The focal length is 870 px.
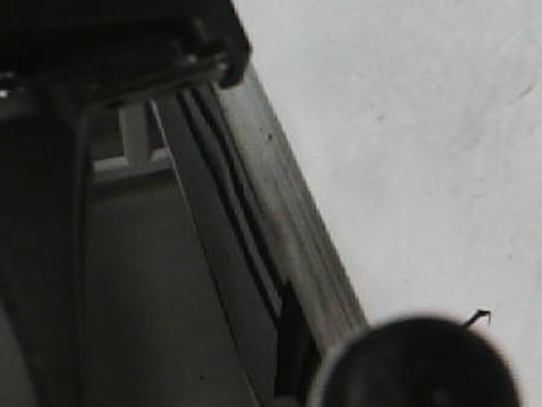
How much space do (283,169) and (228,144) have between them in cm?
4.4

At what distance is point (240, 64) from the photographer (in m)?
0.185

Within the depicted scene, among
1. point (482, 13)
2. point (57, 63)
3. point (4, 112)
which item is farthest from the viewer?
point (482, 13)

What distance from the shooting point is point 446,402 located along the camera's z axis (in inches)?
2.48

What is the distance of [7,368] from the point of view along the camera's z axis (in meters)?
1.248

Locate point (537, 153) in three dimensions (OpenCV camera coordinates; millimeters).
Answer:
(81, -15, 260)

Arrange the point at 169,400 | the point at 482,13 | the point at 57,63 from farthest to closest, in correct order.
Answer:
the point at 169,400
the point at 482,13
the point at 57,63

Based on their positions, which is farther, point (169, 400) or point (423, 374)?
point (169, 400)

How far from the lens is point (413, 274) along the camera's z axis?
0.920 feet

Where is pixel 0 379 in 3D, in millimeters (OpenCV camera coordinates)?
(-367, 242, 1239)

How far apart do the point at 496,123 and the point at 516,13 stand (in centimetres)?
3.7

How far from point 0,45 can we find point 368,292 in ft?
0.540

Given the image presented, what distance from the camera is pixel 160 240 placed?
1.370 m

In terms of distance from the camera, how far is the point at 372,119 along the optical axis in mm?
309

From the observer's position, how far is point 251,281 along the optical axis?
1.929 ft

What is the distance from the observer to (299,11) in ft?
1.142

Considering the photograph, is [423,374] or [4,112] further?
[4,112]

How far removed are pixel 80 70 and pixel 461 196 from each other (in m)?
0.146

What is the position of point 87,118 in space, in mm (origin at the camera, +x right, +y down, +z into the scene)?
(-32, -15, 159)

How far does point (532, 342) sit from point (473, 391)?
7.66 inches

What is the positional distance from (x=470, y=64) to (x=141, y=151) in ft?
3.554

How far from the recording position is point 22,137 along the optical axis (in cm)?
14.9

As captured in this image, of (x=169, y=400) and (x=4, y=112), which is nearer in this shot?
(x=4, y=112)
